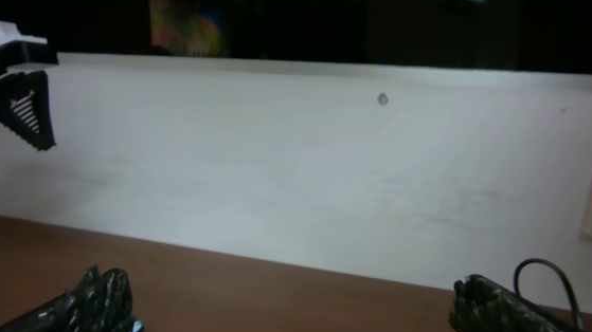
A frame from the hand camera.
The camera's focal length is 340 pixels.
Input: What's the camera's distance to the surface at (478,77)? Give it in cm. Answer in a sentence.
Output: It's about 54.9cm away.
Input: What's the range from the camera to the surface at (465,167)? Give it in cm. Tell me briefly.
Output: Close to 57.7cm.
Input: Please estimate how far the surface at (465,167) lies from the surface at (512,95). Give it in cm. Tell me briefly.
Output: Estimated: 13.4cm.
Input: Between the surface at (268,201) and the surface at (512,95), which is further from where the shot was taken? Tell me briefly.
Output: The surface at (268,201), by depth.
